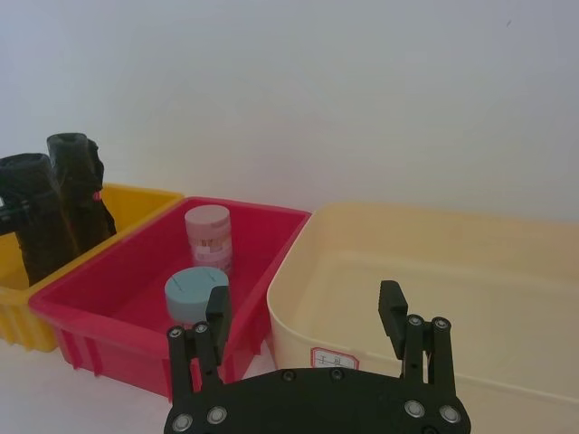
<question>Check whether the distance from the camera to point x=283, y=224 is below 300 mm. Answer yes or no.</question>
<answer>no</answer>
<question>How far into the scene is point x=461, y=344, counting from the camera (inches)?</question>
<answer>Point x=461, y=344 sits about 13.4 in away.</answer>
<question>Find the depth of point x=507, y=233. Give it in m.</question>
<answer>About 0.402 m.</answer>
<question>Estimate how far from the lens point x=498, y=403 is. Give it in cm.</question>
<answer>The depth is 19.8 cm.</answer>
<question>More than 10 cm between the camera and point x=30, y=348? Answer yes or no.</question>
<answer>yes</answer>
